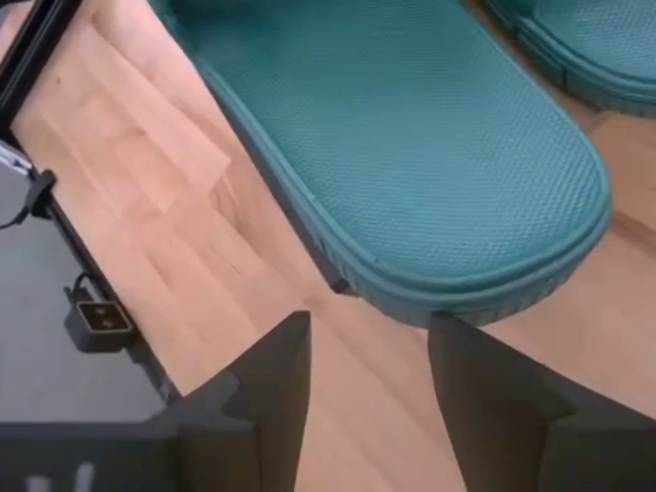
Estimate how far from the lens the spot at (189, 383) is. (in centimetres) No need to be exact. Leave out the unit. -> 41
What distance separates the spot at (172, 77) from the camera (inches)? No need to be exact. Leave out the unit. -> 20
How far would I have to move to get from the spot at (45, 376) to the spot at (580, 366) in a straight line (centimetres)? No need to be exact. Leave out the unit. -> 224
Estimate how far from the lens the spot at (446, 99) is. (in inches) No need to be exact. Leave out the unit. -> 5
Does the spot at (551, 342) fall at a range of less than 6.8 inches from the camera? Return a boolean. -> False
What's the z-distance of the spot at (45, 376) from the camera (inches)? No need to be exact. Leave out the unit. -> 77
